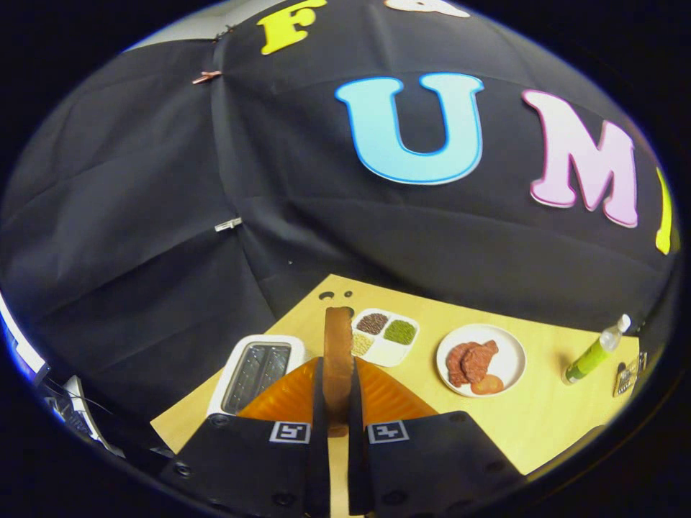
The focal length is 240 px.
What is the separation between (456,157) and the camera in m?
0.41

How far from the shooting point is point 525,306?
1.610 feet

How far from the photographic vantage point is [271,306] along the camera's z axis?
3.143 ft

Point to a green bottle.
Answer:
[595,352]

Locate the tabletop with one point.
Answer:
[543, 417]

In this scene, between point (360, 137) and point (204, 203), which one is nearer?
point (360, 137)

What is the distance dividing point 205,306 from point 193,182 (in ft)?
1.65

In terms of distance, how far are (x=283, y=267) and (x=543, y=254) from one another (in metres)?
0.88

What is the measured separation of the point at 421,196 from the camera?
1.672 ft

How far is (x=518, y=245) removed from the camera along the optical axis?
436 millimetres

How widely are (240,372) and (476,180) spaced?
1.933 feet

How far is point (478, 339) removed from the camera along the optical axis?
435mm

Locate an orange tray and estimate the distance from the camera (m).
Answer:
[391,399], 0.088 m

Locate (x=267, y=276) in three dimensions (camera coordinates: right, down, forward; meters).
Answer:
(-0.322, 0.082, 0.934)

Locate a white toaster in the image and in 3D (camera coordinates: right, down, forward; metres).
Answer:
(255, 370), at (-0.133, 0.189, 0.294)

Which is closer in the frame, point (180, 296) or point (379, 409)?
point (379, 409)

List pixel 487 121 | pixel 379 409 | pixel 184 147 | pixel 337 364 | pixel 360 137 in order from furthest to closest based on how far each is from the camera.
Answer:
pixel 184 147 > pixel 360 137 > pixel 487 121 > pixel 337 364 > pixel 379 409

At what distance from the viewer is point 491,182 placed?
402 mm

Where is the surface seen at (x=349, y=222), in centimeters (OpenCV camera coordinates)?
(1.1, -11.9, 66.6)

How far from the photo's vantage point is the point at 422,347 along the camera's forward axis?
464mm

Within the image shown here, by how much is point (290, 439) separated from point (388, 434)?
3.4cm
